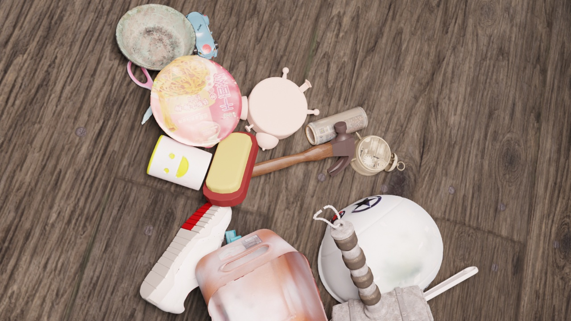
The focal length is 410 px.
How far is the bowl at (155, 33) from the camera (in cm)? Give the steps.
Opposite edges: (115, 36), (195, 36)
True size ~ 16.7 cm
Size in the image = 195 - 115 = 80 px
Distance = focal length * true size / size in the image = 410 * 16.7 / 80 = 85.6 cm
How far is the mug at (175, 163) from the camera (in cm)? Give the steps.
Opposite edges: (151, 153), (206, 174)
True size ~ 11.6 cm
Size in the image = sqrt((206 - 151)**2 + (174 - 153)**2) = 59 px
Distance = focal length * true size / size in the image = 410 * 11.6 / 59 = 80.6 cm
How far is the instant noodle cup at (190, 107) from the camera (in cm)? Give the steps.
Opposite edges: (195, 55), (195, 146)
True size ~ 18.7 cm
Size in the image = 146 - 55 = 91 px
Distance = focal length * true size / size in the image = 410 * 18.7 / 91 = 84.3 cm
